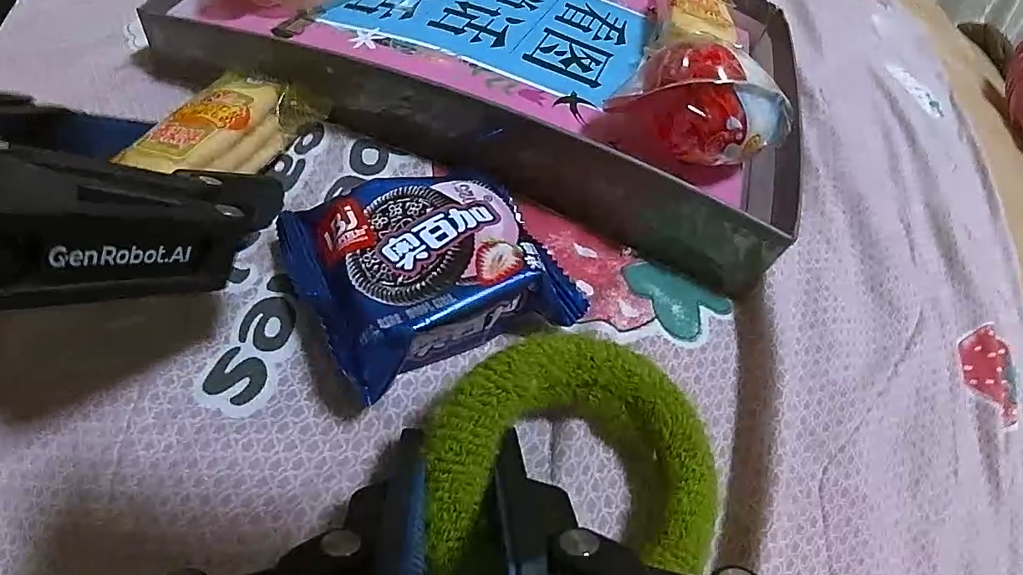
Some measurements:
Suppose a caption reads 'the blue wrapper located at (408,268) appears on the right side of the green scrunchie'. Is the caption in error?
yes
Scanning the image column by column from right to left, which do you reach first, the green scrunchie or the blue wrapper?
the green scrunchie
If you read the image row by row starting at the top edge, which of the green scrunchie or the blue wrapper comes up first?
the blue wrapper
